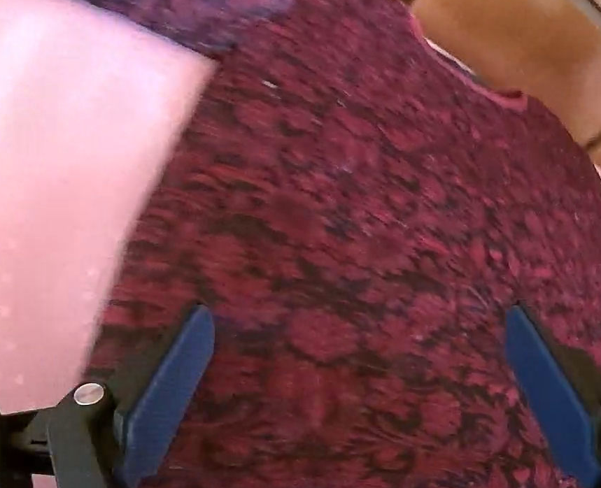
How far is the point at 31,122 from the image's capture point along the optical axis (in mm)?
155

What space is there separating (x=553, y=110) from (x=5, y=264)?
1.894ft

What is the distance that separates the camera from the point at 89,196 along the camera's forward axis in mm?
155

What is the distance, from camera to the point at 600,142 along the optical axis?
49.8 centimetres

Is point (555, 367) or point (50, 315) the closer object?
point (555, 367)

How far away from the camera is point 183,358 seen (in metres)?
0.099

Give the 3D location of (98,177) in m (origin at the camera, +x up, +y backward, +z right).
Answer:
(0.025, -0.161, -0.083)

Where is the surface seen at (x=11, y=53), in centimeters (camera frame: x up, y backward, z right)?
(8.6, -16.2, -14.6)

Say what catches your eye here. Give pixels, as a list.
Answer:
- small maroon floral knit sweater (360, 218)

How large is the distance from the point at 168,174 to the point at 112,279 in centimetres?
5.0

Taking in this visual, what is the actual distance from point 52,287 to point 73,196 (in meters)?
0.038

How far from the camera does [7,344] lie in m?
0.116

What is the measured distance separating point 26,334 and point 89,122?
9.6 centimetres

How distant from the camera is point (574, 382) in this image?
0.074m

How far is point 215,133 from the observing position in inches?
7.47

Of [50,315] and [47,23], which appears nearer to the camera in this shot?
[50,315]

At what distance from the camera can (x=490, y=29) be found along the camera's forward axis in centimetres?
40.1

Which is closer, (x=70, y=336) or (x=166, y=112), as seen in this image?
(x=70, y=336)
